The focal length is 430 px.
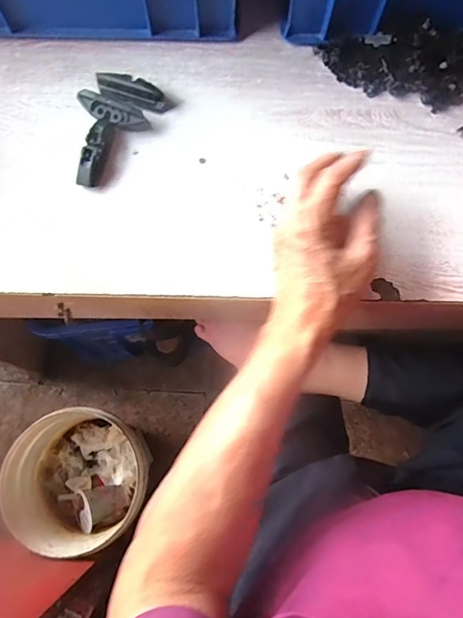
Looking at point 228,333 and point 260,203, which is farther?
point 228,333

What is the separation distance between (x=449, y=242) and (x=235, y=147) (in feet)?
0.725

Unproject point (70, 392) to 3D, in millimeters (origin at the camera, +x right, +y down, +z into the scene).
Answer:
(-411, 213, 1113)

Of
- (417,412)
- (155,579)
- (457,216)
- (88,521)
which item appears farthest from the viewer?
(88,521)

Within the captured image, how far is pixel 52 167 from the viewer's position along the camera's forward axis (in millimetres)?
415

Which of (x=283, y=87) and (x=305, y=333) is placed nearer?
(x=305, y=333)

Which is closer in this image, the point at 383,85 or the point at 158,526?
the point at 158,526

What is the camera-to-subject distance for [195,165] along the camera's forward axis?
420mm

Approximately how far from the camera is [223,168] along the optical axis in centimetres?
41.9

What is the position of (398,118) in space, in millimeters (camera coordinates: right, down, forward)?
(168, -192, 438)

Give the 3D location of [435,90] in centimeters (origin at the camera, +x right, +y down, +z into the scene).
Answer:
(20.4, -21.8, 43.4)

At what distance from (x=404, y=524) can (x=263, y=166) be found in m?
0.331

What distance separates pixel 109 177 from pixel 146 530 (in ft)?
1.004

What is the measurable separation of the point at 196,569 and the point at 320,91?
443 millimetres

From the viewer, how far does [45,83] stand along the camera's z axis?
1.454ft

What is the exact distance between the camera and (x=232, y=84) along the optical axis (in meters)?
0.448

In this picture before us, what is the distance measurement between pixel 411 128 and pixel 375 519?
14.43 inches

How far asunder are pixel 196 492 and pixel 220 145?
31.4 centimetres

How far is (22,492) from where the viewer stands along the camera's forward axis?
870 millimetres

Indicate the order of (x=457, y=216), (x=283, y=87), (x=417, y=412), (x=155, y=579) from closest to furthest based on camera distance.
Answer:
1. (x=155, y=579)
2. (x=457, y=216)
3. (x=283, y=87)
4. (x=417, y=412)

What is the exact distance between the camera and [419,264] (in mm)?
392

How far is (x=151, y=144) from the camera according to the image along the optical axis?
1.402 ft

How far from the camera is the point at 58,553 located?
2.620 ft
